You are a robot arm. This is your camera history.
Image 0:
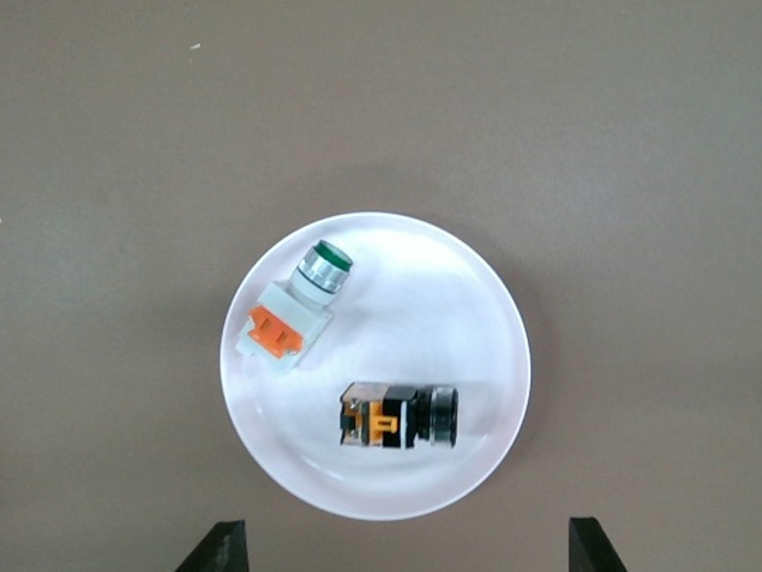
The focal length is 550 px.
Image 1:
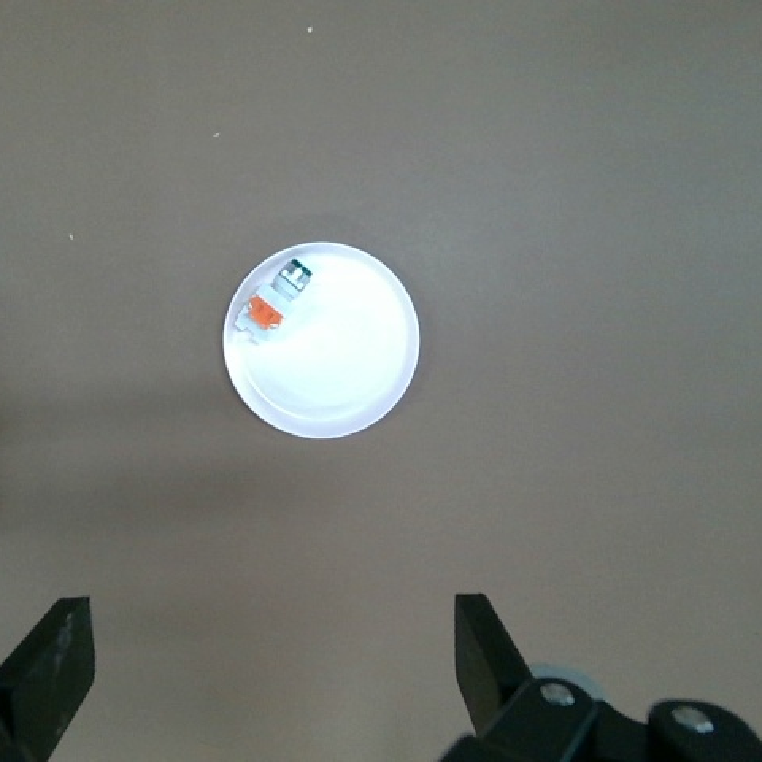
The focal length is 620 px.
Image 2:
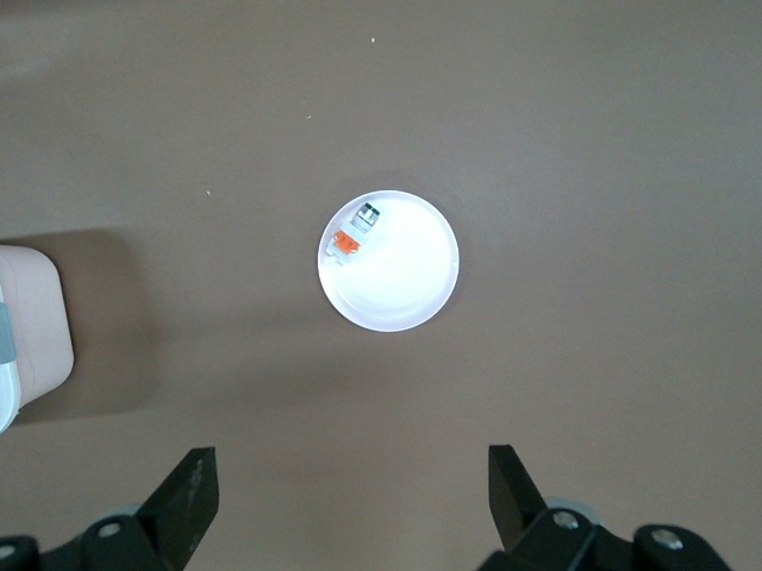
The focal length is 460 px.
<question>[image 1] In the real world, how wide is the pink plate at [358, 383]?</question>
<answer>18.6 centimetres</answer>
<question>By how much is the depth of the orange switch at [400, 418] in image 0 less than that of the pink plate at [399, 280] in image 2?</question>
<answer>31.3 centimetres</answer>
